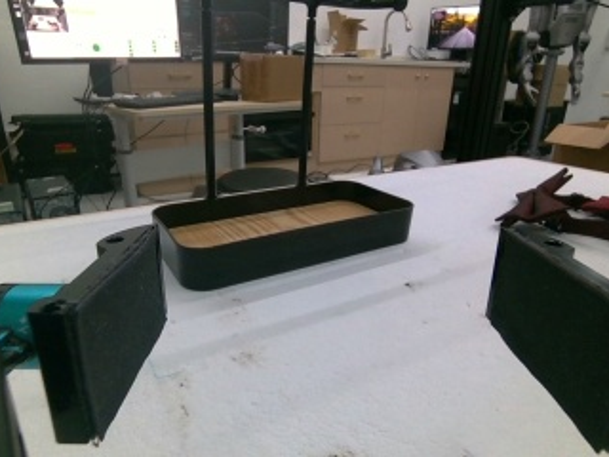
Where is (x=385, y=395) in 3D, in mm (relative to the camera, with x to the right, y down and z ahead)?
(36, 74, 186)

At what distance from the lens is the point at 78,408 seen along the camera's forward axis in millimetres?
66

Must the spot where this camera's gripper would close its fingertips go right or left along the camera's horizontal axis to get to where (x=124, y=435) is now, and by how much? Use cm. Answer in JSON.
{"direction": "left", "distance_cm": 7.6}

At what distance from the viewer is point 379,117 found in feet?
10.62

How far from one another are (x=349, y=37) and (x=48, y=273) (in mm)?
3287

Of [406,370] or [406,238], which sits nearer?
[406,370]

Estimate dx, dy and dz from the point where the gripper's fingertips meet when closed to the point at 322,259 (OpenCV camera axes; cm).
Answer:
(0.9, 1.6, 19.2)

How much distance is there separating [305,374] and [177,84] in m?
2.47

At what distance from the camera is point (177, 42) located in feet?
5.49

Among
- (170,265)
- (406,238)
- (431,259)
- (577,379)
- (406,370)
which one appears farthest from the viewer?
(406,238)

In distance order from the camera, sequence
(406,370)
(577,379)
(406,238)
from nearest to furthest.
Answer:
(577,379) → (406,370) → (406,238)

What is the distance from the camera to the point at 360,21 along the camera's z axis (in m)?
3.18

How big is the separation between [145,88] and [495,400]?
2481mm

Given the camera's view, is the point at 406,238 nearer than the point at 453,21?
Yes

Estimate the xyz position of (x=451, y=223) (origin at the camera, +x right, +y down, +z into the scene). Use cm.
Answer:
(13.9, -0.4, 39.7)

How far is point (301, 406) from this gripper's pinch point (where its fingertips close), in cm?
9.4

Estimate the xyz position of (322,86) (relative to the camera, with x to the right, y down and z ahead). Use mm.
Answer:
(124, -999, 2917)

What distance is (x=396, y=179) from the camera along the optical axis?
0.54 m

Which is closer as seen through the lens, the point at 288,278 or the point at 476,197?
the point at 288,278

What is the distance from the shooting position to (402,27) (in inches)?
137.61

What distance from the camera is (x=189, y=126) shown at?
240.1 centimetres

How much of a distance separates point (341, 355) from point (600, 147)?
2.24 metres

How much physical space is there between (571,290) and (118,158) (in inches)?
73.96

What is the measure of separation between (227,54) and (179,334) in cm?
185.3

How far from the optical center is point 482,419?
0.17m

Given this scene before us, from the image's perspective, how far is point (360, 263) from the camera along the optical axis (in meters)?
0.31

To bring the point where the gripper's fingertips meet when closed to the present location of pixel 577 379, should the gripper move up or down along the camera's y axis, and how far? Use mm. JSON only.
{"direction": "down", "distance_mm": 18}
